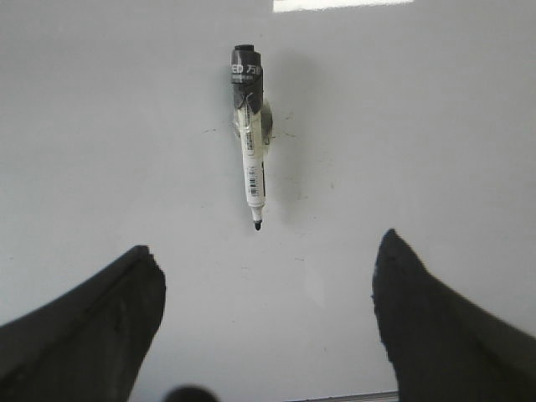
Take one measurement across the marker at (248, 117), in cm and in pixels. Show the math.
Actual span ~ 13.3 cm
Edges: (245, 44), (254, 226)
Span in pixels = sqrt((254 - 245)**2 + (226 - 44)**2) = 182 px
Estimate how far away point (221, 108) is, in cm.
30.0
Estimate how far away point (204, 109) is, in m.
0.300
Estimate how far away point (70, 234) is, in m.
0.330
